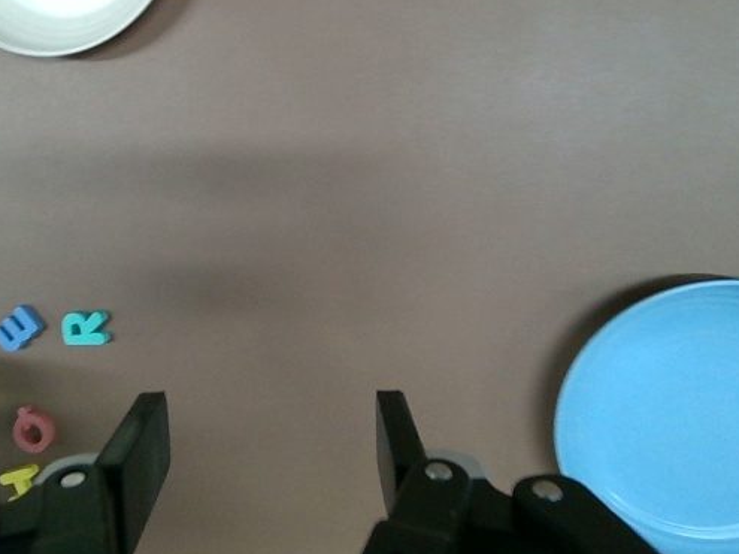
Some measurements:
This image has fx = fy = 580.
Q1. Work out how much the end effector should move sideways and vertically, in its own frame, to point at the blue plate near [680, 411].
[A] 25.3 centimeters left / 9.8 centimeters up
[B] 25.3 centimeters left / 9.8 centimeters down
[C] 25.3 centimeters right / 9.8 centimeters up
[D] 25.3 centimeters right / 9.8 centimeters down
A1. [D] 25.3 centimeters right / 9.8 centimeters down

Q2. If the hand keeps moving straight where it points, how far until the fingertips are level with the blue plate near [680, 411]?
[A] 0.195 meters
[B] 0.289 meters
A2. [A] 0.195 meters

